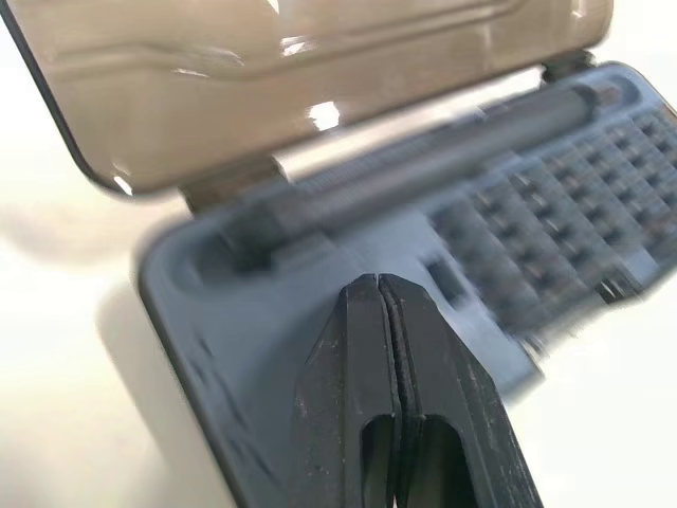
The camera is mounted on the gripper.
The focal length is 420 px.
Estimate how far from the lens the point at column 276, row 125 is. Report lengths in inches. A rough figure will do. 5
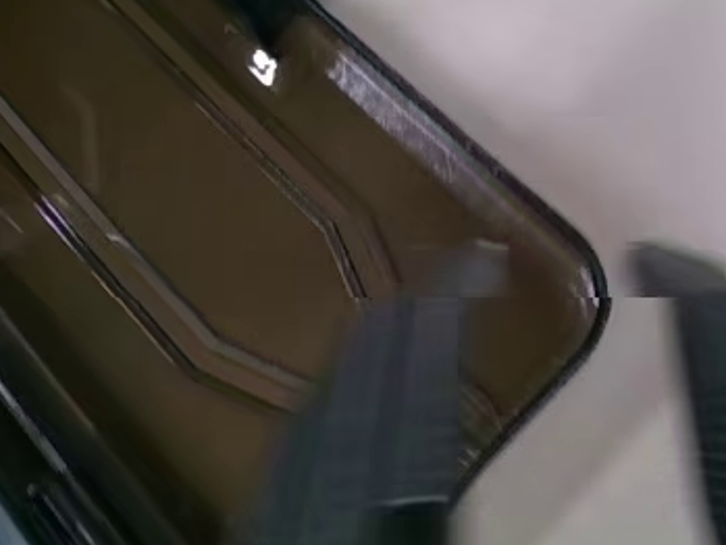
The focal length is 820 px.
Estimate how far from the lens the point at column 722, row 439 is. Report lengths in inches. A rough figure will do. 3
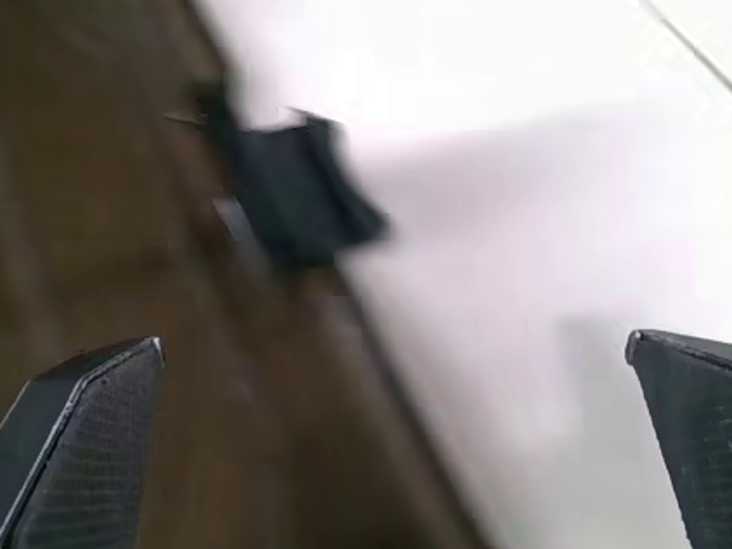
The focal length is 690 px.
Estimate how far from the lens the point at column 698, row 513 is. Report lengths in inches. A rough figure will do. 3
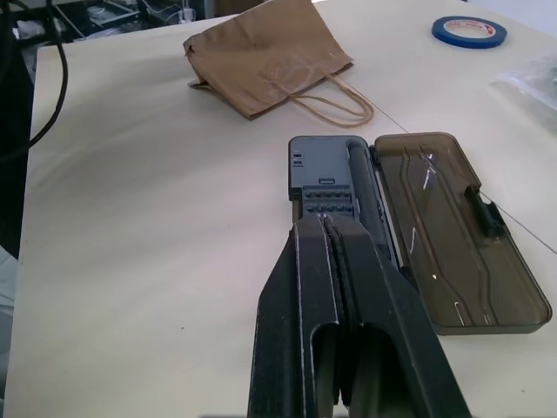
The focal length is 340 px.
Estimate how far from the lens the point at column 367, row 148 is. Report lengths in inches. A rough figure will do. 13
